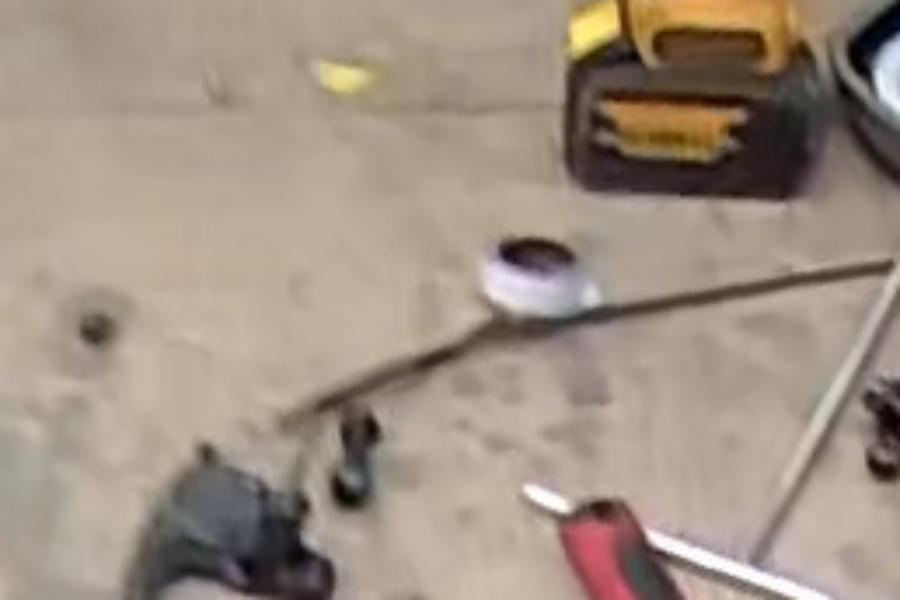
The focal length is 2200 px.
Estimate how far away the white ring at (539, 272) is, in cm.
97.8
